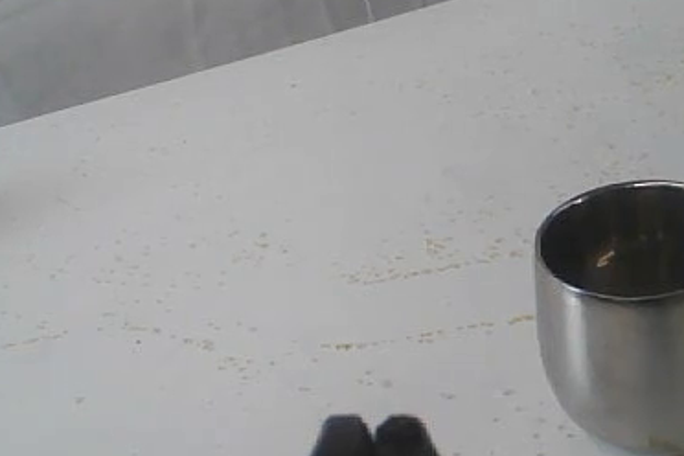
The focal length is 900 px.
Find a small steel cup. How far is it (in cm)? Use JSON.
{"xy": [648, 313], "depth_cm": 27.2}
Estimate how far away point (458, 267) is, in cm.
42.3
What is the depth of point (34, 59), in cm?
79.0
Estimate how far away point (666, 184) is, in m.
0.310
